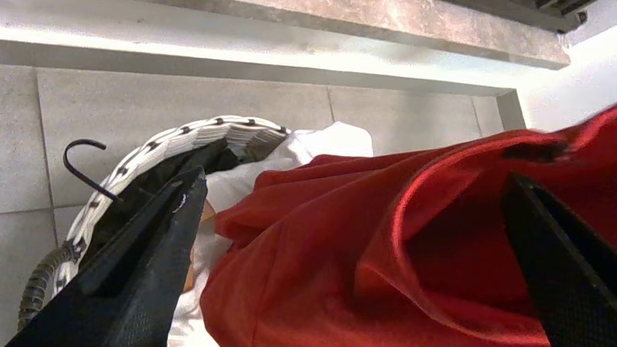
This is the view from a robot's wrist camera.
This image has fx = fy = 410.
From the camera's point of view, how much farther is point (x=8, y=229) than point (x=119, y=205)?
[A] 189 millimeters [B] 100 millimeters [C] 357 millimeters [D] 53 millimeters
A
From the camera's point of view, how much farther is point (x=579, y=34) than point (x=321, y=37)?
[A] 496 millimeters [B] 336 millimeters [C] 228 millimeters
B
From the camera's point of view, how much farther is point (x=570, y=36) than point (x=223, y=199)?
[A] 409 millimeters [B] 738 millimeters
B
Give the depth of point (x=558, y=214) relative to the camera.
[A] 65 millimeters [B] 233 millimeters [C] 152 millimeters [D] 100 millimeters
D
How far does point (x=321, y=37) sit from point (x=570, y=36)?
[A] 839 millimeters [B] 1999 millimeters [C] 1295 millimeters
A
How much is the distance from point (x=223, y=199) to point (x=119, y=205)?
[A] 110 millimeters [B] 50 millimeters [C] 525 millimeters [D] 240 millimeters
A
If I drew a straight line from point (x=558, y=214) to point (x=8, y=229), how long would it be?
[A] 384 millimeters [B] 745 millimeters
B
